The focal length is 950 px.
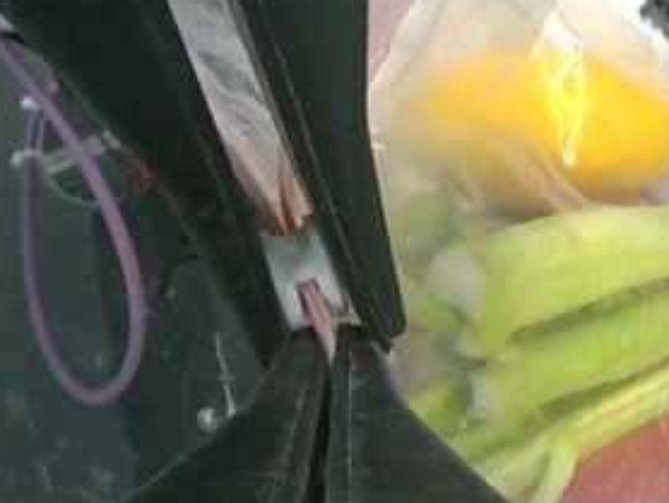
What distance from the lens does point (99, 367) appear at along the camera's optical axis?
0.517 meters

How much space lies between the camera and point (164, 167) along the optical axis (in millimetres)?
113

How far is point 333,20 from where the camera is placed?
10.6cm

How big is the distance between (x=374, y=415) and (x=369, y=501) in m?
0.023

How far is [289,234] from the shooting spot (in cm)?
12.9

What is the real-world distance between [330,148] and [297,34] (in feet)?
0.057

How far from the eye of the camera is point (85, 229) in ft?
1.775

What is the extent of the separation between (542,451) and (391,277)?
7.2 cm

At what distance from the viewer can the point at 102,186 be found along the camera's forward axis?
0.535 meters

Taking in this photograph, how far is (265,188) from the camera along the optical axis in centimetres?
12.5

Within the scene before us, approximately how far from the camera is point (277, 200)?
12.6 centimetres

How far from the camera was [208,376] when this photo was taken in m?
0.493

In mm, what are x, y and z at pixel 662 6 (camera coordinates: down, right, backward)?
(-120, 161, -452)

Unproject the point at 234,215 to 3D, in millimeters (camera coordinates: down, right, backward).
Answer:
(-5, -13, -120)

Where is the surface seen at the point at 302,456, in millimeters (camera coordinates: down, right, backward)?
(20, -3, -93)

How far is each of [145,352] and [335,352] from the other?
1.295ft
